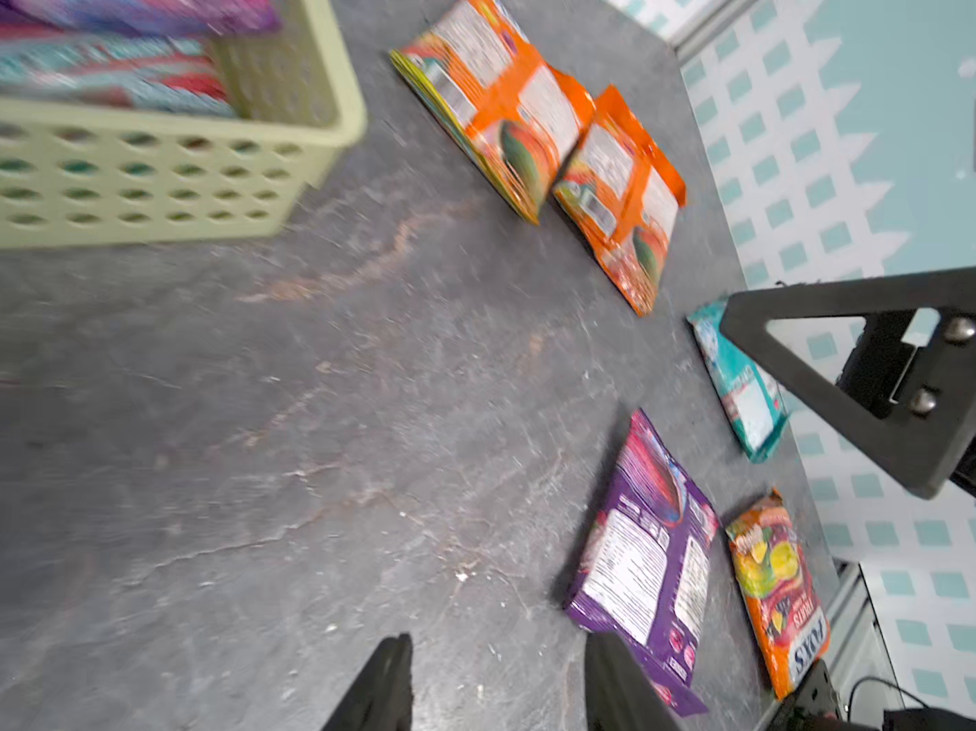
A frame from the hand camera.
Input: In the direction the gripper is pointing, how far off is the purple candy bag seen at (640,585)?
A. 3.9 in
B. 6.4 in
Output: B
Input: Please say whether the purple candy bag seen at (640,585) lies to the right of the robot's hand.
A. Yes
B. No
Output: A
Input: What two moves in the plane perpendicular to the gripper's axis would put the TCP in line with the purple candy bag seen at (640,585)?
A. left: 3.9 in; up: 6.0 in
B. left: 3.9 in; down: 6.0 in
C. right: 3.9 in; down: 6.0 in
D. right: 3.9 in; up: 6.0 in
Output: C
